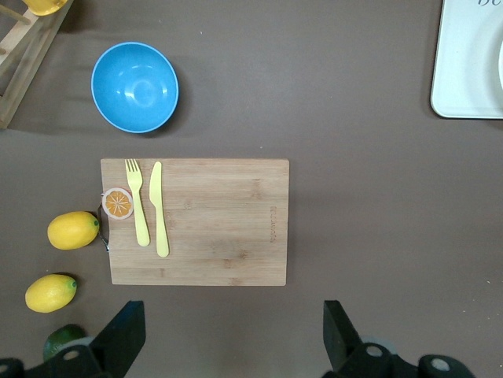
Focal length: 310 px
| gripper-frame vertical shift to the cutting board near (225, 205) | 6 mm up |
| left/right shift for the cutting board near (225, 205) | 40 mm left |
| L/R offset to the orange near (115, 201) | 235 mm left |
